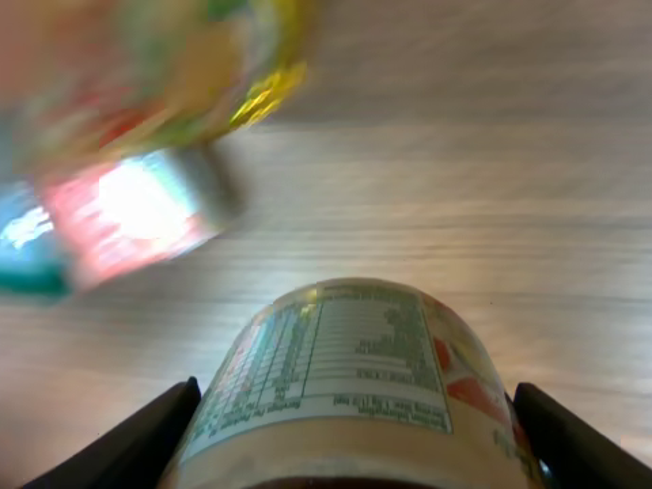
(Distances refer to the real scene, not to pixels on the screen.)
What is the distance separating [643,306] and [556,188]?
0.196ft

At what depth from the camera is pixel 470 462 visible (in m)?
0.057

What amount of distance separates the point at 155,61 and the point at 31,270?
14.0 cm

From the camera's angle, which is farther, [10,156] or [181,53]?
[10,156]

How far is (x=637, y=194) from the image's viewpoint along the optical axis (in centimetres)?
14.8

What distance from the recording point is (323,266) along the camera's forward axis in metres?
0.202

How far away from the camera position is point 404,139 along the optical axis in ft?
0.552

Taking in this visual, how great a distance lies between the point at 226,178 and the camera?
7.90 inches

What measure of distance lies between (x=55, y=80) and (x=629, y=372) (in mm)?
284

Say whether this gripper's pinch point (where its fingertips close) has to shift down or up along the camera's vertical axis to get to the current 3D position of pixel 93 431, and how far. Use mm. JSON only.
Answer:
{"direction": "down", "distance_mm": 95}

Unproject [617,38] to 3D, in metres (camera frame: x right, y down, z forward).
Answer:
(0.093, -0.066, 0.133)

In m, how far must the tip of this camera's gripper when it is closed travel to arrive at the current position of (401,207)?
0.102

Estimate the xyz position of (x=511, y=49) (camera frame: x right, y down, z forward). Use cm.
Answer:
(6.3, -6.6, 14.4)

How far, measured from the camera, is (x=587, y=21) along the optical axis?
0.440 ft

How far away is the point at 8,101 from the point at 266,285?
0.153 metres

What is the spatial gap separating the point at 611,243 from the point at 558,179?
0.032m

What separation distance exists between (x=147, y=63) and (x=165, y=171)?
5.0 centimetres

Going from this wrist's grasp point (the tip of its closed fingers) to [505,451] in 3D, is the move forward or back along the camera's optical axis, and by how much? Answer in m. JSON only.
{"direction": "back", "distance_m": 0.032}

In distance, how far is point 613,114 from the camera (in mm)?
142

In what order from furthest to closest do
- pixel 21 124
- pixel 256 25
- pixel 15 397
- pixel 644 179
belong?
pixel 15 397 → pixel 21 124 → pixel 256 25 → pixel 644 179

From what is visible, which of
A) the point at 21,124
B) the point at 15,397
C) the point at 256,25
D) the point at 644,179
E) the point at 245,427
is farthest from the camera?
the point at 15,397

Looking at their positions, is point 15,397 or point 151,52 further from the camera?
point 15,397

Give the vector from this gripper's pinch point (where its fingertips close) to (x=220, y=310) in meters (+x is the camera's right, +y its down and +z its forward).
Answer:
(-0.060, 0.000, 0.138)

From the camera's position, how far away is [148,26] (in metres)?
0.185

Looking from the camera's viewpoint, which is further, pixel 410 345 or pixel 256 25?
pixel 256 25

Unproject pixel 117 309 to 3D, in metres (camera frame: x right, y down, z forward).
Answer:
(-0.118, 0.037, 0.257)

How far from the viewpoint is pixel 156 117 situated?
195 millimetres
